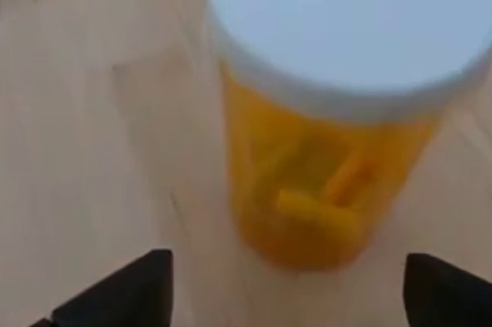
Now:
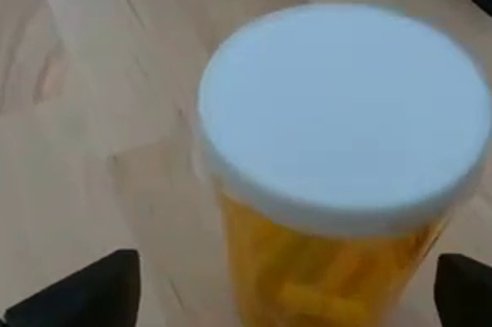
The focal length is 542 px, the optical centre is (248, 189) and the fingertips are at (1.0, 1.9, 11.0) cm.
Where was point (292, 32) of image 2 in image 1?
out of view
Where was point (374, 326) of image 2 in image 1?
[365, 233]
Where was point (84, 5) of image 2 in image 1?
out of view
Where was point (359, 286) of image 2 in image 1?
[353, 195]
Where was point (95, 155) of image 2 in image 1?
[97, 66]
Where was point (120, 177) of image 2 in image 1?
[121, 88]
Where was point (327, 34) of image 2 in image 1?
out of view
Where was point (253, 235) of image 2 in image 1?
[253, 133]
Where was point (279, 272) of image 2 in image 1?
[275, 180]
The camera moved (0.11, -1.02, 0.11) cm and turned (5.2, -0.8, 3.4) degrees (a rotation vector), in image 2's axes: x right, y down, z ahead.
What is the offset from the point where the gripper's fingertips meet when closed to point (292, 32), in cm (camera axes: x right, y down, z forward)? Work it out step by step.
In image 1: out of view, so can't triangulate
Depth by eye ≈ 9.3 cm
Right of the camera = (x - centre x) × depth / focal length = (292 - 248) × 9.3 / 542 = 0.8 cm
Down from the camera = (y - centre y) × depth / focal length = (32 - 189) × 9.3 / 542 = -2.7 cm
Offset = (right, down, depth) - fingertips = (0.8, -2.7, 9.3) - (1.0, 1.9, 11.0) = (-0.2, -4.6, -1.7) cm
If I closed now, would that point be between the fingertips? no
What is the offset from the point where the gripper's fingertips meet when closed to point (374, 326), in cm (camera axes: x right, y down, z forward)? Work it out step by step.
In image 1: (365, 233)
Lens distortion: small
With the camera's turn undone = (365, 233) rotated by (-5.2, 0.8, -3.4) degrees = (378, 276)
Shift in y = 276 - 326 = -50 px
Pixels from centre = 276 - 189 = 87 px
Depth = (focal length × move down - pixels from centre × move ahead) / shift = (542 × (-1.02) - 87 × 0.11) / (-50) = (-552.84 - 9.57) / (-50) = -562.41 / (-50) = 11.2 cm
Right of the camera = (x - centre x) × depth / focal length = (374 - 248) × 11.2 / 542 = 2.6 cm
Down from the camera = (y - centre y) × depth / focal length = (326 - 189) × 11.2 / 542 = 2.8 cm
Offset = (right, down, depth) - fingertips = (2.6, 2.8, 11.2) - (1.0, 1.9, 11.0) = (1.6, 0.9, 0.2) cm
If I closed now, would that point be between the fingertips? maybe
